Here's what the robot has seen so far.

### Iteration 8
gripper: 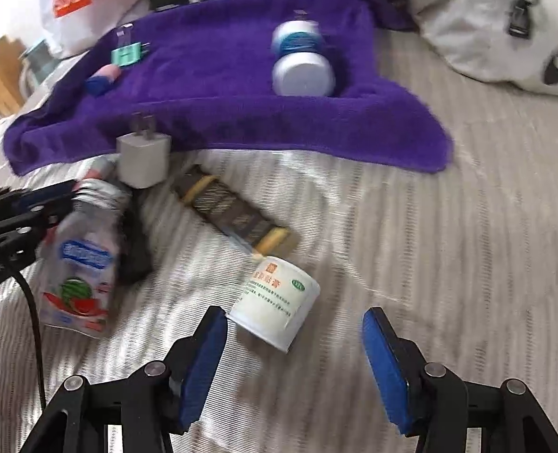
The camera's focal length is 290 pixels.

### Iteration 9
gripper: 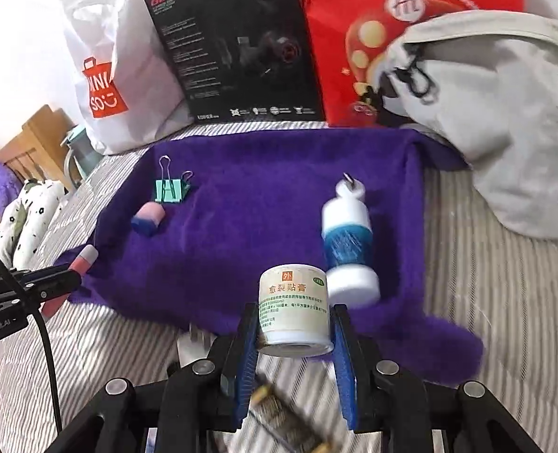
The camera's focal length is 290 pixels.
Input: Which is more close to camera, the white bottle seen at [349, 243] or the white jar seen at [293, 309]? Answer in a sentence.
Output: Depth-wise, of the white bottle seen at [349, 243] and the white jar seen at [293, 309], the nearer is the white jar.
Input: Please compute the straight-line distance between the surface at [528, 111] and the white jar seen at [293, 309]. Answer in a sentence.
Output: Taking depth into account, the surface at [528, 111] and the white jar seen at [293, 309] are 187 mm apart.
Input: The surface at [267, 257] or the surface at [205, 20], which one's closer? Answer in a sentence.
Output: The surface at [205, 20] and the surface at [267, 257] differ in depth, and the closer of them is the surface at [267, 257].
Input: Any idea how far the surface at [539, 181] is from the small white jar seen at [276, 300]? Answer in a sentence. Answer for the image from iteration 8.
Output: The direct distance between the surface at [539, 181] and the small white jar seen at [276, 300] works out to 200 mm.
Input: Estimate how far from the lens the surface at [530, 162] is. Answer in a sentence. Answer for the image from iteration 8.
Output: As far as I can tell, the surface at [530, 162] is 151 mm from the camera.
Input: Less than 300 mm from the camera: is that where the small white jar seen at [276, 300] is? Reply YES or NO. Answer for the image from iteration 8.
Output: YES.
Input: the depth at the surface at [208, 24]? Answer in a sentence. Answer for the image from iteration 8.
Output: Relative to the camera, the surface at [208, 24] sits at a depth of 271 mm.
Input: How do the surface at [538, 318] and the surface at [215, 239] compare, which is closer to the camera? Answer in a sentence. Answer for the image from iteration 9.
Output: The surface at [538, 318] and the surface at [215, 239] differ in depth, and the closer of them is the surface at [538, 318].
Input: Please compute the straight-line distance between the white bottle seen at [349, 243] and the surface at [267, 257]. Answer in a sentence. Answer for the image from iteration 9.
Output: Measured point to point, the white bottle seen at [349, 243] and the surface at [267, 257] are 79 mm apart.
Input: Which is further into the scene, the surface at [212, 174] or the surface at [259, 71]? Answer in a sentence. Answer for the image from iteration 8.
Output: Between the surface at [212, 174] and the surface at [259, 71], the one lying at greater depth is the surface at [259, 71].
